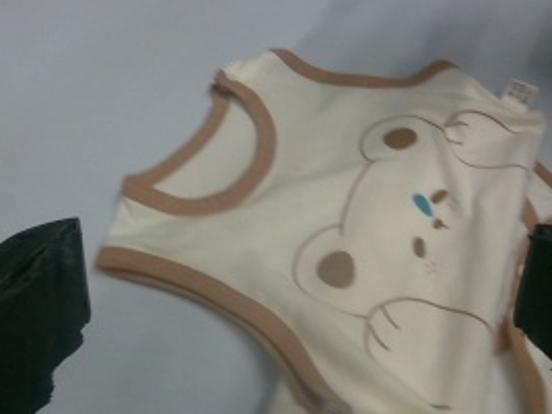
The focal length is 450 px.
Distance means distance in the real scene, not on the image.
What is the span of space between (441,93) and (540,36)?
0.139 m

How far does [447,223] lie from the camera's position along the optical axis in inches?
10.77

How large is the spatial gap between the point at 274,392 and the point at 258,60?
24.6 cm

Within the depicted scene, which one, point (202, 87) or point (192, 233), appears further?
point (202, 87)

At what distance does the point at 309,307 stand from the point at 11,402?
180 millimetres

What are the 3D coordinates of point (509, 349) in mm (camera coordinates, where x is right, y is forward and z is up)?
(119, 228, -72)

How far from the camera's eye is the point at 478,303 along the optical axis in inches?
9.54

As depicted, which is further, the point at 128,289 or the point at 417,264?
the point at 417,264

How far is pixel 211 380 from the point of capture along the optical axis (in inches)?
8.32

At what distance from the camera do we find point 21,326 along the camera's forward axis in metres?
0.066

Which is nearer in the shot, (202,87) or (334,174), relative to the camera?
(334,174)

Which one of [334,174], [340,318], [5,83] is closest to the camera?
[340,318]

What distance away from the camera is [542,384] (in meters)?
0.218

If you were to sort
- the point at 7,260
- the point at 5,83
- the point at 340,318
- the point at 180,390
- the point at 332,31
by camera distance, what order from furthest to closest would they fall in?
1. the point at 332,31
2. the point at 5,83
3. the point at 340,318
4. the point at 180,390
5. the point at 7,260

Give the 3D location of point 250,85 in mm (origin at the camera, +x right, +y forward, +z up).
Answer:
(-19, 332, 89)

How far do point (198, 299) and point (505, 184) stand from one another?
0.683 ft

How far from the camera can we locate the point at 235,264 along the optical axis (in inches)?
9.73

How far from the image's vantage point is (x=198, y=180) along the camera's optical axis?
28.0 centimetres

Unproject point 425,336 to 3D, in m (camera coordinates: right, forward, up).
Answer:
(0.077, 0.231, -0.067)

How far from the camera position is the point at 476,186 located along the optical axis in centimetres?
29.3

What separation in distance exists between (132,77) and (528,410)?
12.61 inches

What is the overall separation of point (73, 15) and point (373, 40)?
9.89 inches

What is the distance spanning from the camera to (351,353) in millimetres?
219
